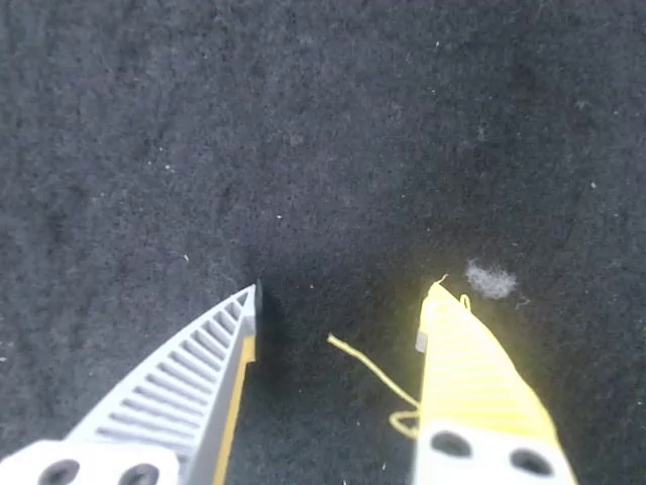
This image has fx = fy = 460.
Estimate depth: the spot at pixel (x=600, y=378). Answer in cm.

12.7

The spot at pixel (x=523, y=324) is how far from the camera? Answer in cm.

12.5

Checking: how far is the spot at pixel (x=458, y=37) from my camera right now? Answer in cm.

12.1

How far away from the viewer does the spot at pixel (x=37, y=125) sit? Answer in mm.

114

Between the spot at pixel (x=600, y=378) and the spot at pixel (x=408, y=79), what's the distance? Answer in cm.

9.7

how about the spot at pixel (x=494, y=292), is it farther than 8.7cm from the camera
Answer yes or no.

Yes.

